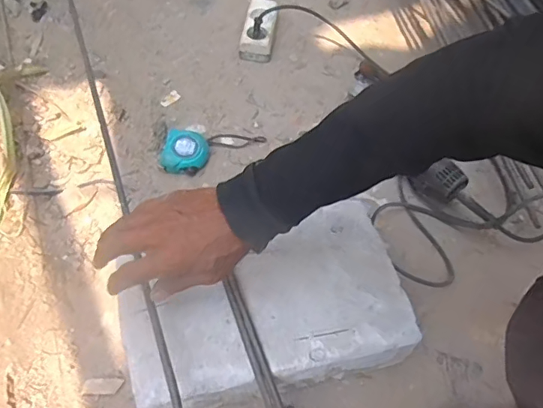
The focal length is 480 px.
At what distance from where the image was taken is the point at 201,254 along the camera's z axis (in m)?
0.418

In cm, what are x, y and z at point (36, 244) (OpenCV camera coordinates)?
(-32.8, 5.7, 67.4)

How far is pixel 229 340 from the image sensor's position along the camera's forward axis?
0.524m

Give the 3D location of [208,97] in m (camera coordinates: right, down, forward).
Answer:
(-0.113, -0.190, 0.858)

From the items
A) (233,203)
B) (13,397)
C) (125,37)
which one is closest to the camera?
(233,203)

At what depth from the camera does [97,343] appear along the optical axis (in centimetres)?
62.1

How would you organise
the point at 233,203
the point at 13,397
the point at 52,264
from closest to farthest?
the point at 233,203 < the point at 13,397 < the point at 52,264

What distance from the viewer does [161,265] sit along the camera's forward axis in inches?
16.39

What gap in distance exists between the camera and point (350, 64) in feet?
2.962

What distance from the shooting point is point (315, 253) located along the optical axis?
0.587m

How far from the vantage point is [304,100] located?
34.03 inches

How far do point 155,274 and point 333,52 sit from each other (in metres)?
0.662

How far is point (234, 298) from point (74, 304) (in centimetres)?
24.5

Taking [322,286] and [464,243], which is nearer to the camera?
[322,286]

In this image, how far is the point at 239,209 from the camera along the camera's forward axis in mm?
415

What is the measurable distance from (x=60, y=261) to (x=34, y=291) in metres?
0.052

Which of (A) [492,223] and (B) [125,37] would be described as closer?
(A) [492,223]

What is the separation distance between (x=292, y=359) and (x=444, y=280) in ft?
0.918

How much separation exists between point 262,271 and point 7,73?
1.981ft

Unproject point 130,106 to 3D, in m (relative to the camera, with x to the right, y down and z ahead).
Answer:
(-0.246, -0.170, 0.845)

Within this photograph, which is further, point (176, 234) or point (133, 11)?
point (133, 11)

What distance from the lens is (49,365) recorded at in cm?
59.4

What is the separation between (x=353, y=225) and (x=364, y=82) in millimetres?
301
